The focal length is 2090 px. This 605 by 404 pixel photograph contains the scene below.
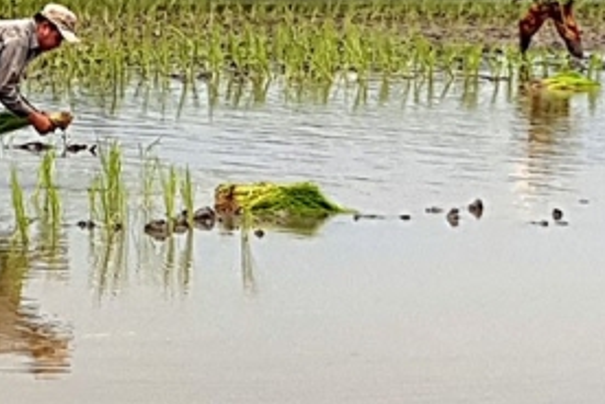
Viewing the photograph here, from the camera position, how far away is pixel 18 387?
643cm

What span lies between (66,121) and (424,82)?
22.1 ft

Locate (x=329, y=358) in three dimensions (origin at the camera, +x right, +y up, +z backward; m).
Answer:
(0.09, -0.52, -6.97)

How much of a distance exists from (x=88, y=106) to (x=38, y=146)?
7.41ft

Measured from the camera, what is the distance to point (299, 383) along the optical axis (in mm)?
6620

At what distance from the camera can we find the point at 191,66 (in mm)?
15607

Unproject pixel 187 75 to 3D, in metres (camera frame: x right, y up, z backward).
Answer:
(-0.84, 0.92, -15.29)

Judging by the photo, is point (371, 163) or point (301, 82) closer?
point (371, 163)

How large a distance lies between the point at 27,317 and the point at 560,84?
866 cm

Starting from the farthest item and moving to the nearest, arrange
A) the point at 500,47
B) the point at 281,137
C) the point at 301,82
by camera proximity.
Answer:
the point at 500,47 > the point at 301,82 > the point at 281,137

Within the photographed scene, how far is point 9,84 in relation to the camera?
9.12 meters

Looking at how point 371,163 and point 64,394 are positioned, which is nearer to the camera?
point 64,394

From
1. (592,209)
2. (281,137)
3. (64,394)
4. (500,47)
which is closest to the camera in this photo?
(64,394)

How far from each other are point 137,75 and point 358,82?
66.5 inches

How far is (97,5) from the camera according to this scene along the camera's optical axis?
21813mm

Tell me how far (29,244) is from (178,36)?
10.1 metres

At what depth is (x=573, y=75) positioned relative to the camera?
15652 millimetres

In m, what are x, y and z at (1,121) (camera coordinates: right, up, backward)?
(-1.52, 0.40, -10.49)

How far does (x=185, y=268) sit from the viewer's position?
27.3ft

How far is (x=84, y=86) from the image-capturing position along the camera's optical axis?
1470 centimetres

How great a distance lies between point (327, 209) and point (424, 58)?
6.86 meters

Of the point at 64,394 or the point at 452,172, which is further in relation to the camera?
the point at 452,172

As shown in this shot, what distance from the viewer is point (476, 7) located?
79.0 feet
